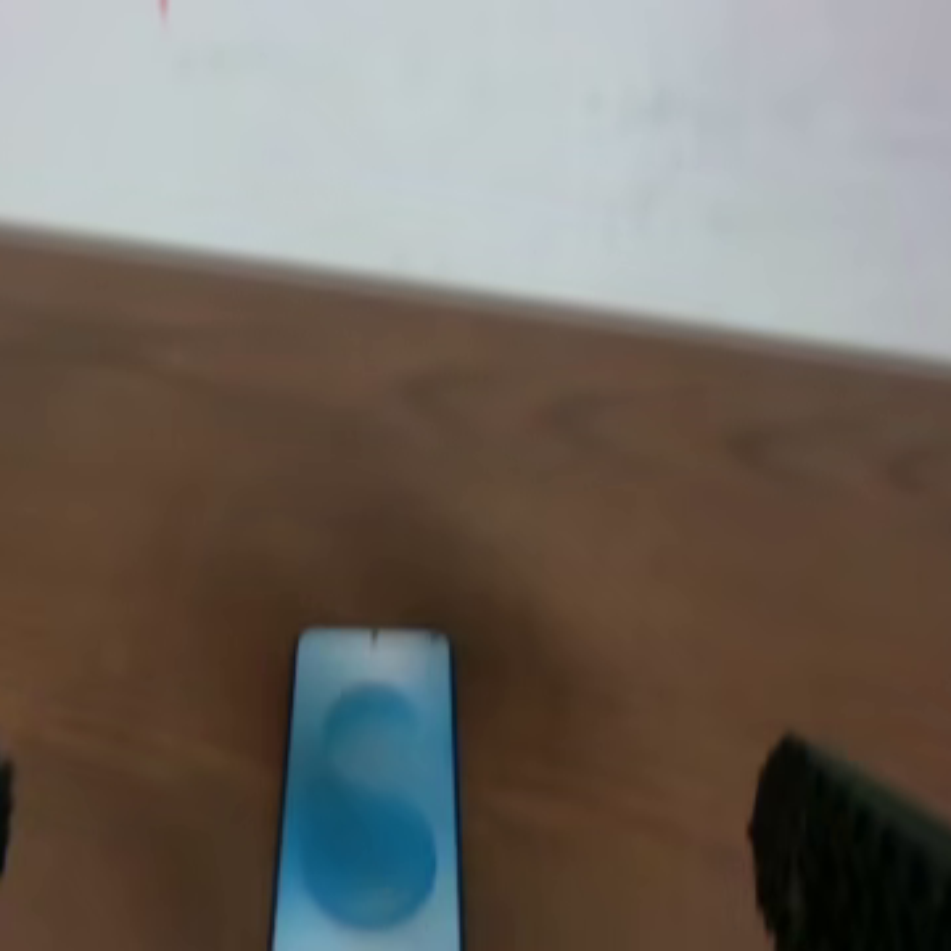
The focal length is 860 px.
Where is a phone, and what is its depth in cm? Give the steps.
Position in the image: (368, 830)
Edges: (286, 789), (455, 789)
Size in pixels = 455 − 286 = 169 px
Physical size ≈ 7.2 cm
Depth = focal length × physical size ÷ size in pixels = 860 × 7.2 ÷ 169 = 36.6 cm
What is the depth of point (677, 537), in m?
0.465
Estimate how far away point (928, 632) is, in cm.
43.7
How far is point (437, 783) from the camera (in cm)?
36.6
